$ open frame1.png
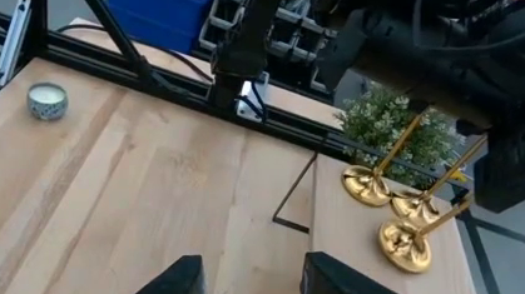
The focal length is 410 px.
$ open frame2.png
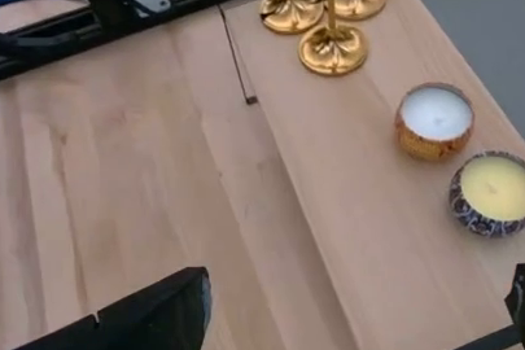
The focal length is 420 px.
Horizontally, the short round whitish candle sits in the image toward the right.
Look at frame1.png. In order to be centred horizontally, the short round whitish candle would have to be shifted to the right.
